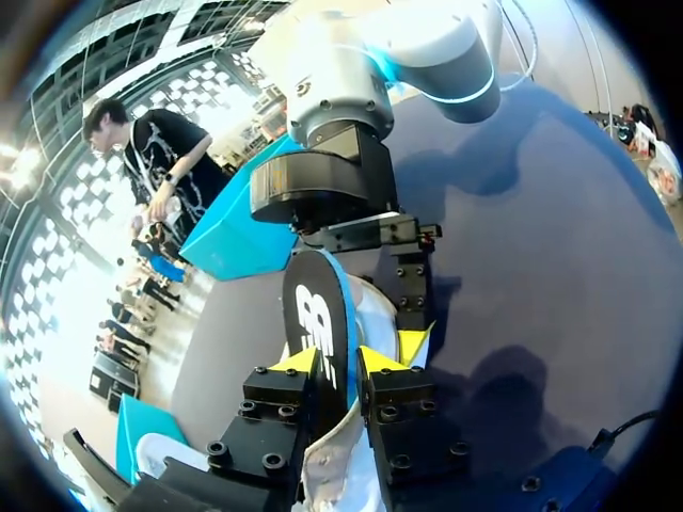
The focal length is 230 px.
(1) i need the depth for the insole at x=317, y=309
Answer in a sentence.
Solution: Looking through the camera, the insole at x=317, y=309 is about 5 inches away.
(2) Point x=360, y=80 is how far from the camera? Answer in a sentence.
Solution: Relative to the camera, point x=360, y=80 sits at a depth of 5 inches.
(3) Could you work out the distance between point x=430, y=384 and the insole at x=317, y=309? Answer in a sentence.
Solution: Point x=430, y=384 and the insole at x=317, y=309 are 3 inches apart.
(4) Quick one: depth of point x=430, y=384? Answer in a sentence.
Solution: Seen from the camera, point x=430, y=384 lies at a depth of 3 inches.
